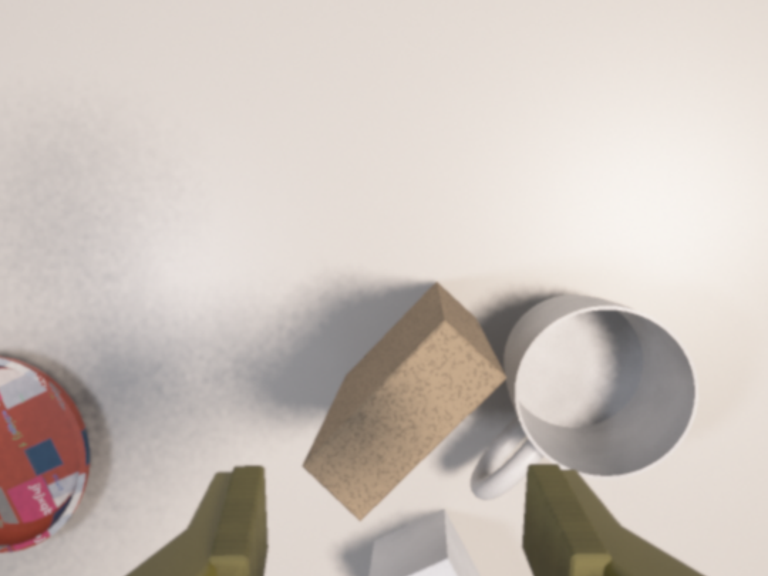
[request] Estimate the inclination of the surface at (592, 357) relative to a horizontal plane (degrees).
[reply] 0 degrees
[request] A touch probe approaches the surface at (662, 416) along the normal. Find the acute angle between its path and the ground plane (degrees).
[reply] 1 degree
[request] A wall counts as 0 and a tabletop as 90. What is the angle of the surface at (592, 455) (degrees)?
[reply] 1 degree
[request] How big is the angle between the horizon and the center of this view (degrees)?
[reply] 84 degrees
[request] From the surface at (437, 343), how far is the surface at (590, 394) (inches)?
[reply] 7 inches
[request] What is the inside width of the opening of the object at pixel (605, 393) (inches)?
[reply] 3 inches
